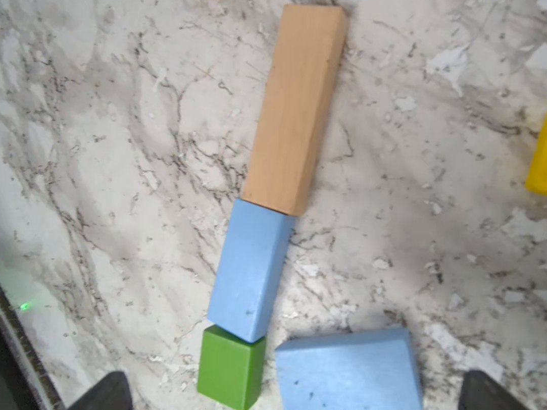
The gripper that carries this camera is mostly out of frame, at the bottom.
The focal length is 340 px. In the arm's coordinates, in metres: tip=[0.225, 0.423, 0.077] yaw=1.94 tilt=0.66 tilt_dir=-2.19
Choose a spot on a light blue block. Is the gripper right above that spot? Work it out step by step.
Light blue block: at (345, 374)
Going straight down, the gripper lands at: (339, 335)
Error right in the image: about 0.003 m
Error up in the image: about -0.014 m
Image right, in the arm's axes = (cos(yaw), sin(yaw)) = (cos(1.94), sin(1.94)) = (-0.361, 0.933)
Image up, in the arm's axes = (-sin(yaw), cos(yaw)) = (-0.933, -0.361)
Move = error right * image right + error up * image up = 0.003 * (-0.361, 0.933) + (-0.014) * (-0.933, -0.361) = (0.012, 0.008) m
Goal = tip + move = (0.225, 0.423) + (0.012, 0.008) = (0.237, 0.431) m
Length of the move = sqrt(0.012^2 + 0.008^2) = 0.014 m
Lined up (within 0.02 m)? 0.014 < 0.02, so yes
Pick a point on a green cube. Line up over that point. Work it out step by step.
Green cube: at (231, 359)
Going straight down, the gripper lands at: (339, 335)
Error right in the image: about -0.054 m
Error up in the image: about -0.017 m
Image right, in the arm's axes = (cos(yaw), sin(yaw)) = (cos(1.94), sin(1.94)) = (-0.361, 0.933)
Image up, in the arm's axes = (-sin(yaw), cos(yaw)) = (-0.933, -0.361)
Move = error right * image right + error up * image up = -0.054 * (-0.361, 0.933) + (-0.017) * (-0.933, -0.361) = (0.035, -0.044) m
Goal = tip + move = (0.225, 0.423) + (0.035, -0.044) = (0.260, 0.379) m
Length of the move = sqrt(0.035^2 + (-0.044)^2) = 0.056 m
Lined up to begin with (within 0.02 m)? 0.056 >= 0.02, so no
